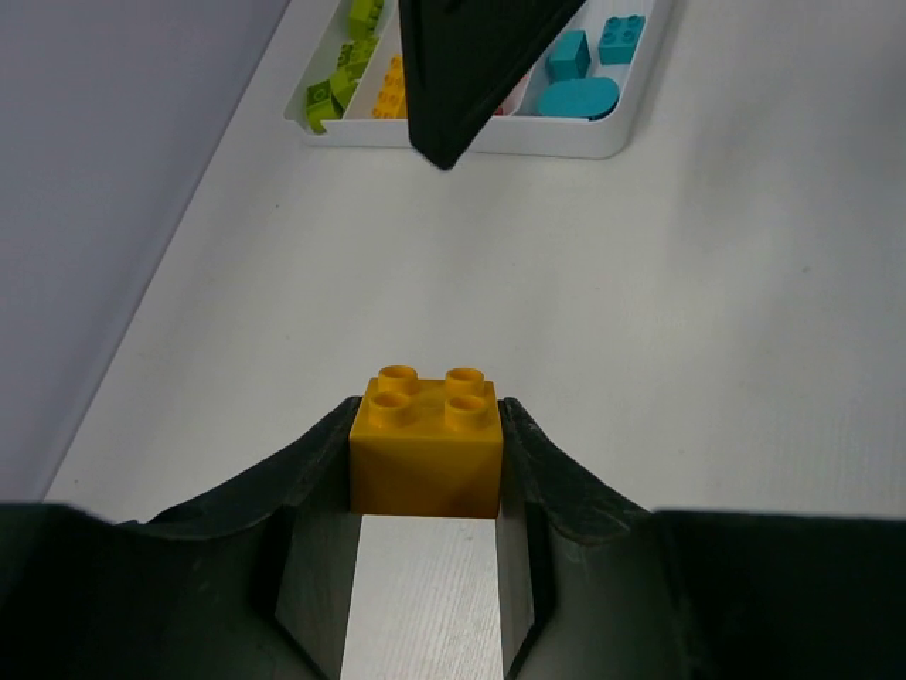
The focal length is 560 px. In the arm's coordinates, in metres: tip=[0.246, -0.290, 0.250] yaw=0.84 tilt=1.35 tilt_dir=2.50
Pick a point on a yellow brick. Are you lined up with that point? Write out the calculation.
Yellow brick: pixel (426, 438)
Going straight down, the gripper lands at: (426, 411)
Gap right in the image ~ 0.015 m
Gap up in the image ~ -0.018 m
Image right, in the arm's axes = (cos(yaw), sin(yaw)) = (cos(0.84), sin(0.84)) = (0.667, 0.745)
Image up, in the arm's axes = (-sin(yaw), cos(yaw)) = (-0.745, 0.667)
Move = gap right * image right + gap up * image up = 0.015 * (0.667, 0.745) + (-0.018) * (-0.745, 0.667) = (0.023, -0.001) m
New position = tip + move = (0.246, -0.290) + (0.023, -0.001) = (0.269, -0.291) m
Length of the move = sqrt(0.023**2 + (-0.001)**2) = 0.023 m
Lined up (within 0.02 m)? 0.023 >= 0.02, so no
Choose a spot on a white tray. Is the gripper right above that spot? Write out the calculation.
White tray: pixel (514, 133)
Going straight down, the gripper lands at: (426, 411)
Gap right in the image ~ -0.015 m (as if seen from straight overhead; perspective puts the point's pixel right of the landing spot)
Gap up in the image ~ 0.298 m
Image right, in the arm's axes = (cos(yaw), sin(yaw)) = (cos(0.84), sin(0.84)) = (0.667, 0.745)
Image up, in the arm's axes = (-sin(yaw), cos(yaw)) = (-0.745, 0.667)
Move = gap right * image right + gap up * image up = -0.015 * (0.667, 0.745) + 0.298 * (-0.745, 0.667) = (-0.232, 0.188) m
New position = tip + move = (0.246, -0.290) + (-0.232, 0.188) = (0.014, -0.102) m
Length of the move = sqrt((-0.232)**2 + 0.188**2) = 0.299 m
Lined up (within 0.02 m)? 0.299 >= 0.02, so no
